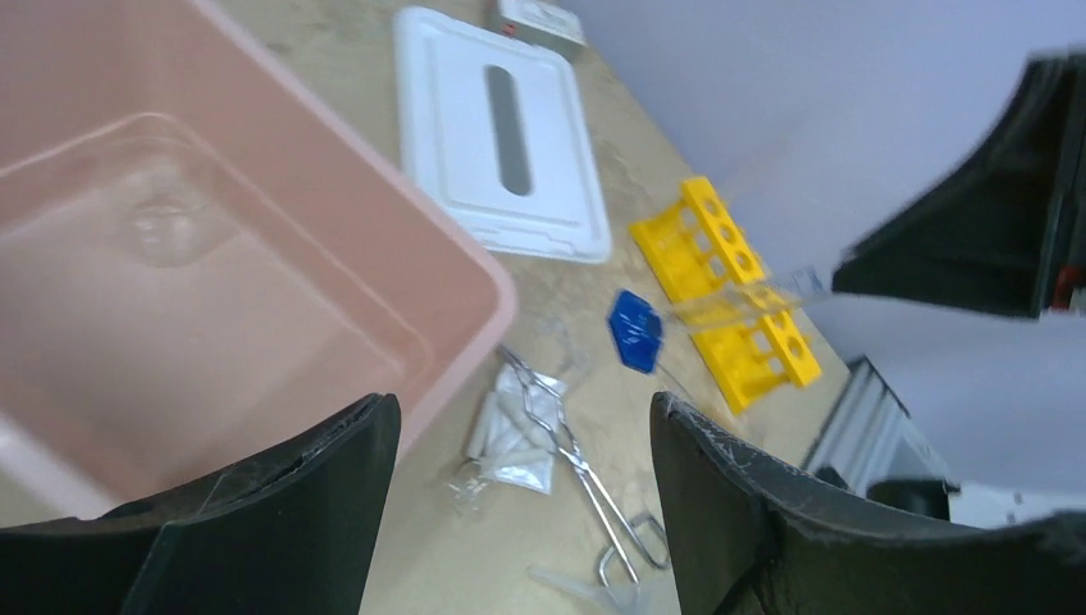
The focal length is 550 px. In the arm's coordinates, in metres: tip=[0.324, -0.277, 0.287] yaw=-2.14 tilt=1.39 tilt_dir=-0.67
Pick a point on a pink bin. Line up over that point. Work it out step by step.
Pink bin: pixel (337, 300)
Where the gripper would land: (343, 539)
Error right in the picture ≈ -0.036 m
Error up in the picture ≈ 0.164 m
Picture right, in the arm's axes = (cos(yaw), sin(yaw)) = (cos(-2.14), sin(-2.14)) = (-0.539, -0.842)
Picture up, in the arm's axes = (-sin(yaw), cos(yaw)) = (0.842, -0.539)
Move = error right × picture right + error up × picture up = -0.036 × (-0.539, -0.842) + 0.164 × (0.842, -0.539) = (0.157, -0.058) m
Target = tip + move = (0.324, -0.277) + (0.157, -0.058) = (0.481, -0.335) m
Distance to move = √(0.157² + (-0.058)²) = 0.167 m
Lined up before moving (within 0.02 m)? 0.167 ≥ 0.02, so no
